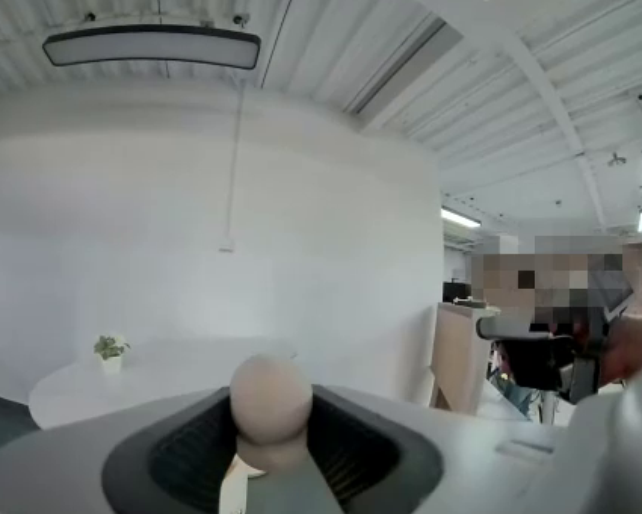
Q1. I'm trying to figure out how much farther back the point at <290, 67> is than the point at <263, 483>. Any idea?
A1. 60 cm

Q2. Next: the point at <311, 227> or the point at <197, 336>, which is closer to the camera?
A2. the point at <197, 336>

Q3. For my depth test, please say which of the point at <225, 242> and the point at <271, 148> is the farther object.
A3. the point at <271, 148>

